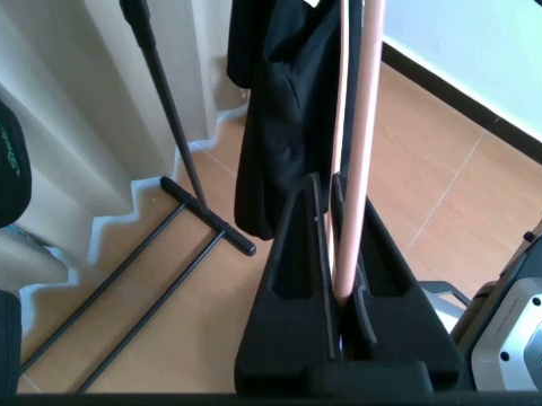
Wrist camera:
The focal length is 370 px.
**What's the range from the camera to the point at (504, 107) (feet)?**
4.5

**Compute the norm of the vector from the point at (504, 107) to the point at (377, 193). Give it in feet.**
2.0

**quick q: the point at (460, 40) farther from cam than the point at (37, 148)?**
Yes

